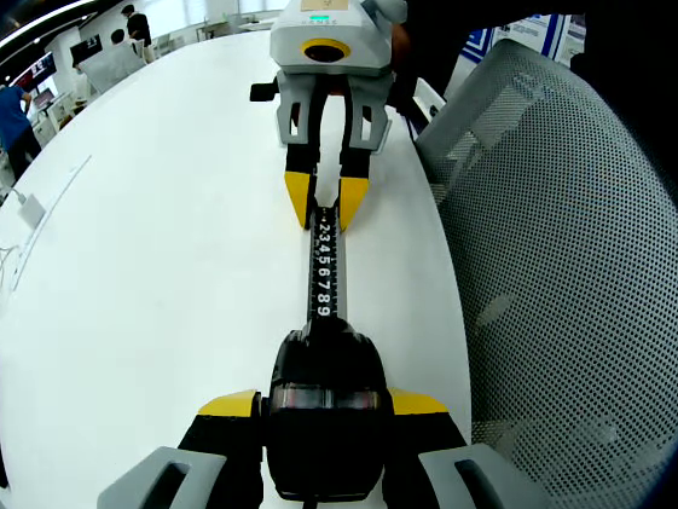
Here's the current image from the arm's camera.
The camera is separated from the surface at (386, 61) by 12.0 cm.
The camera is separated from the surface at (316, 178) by 20.3 cm.
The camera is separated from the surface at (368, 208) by 23.4 cm.
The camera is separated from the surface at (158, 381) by 13.7 cm.
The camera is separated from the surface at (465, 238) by 23.6 cm.
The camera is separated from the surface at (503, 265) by 18.8 cm.
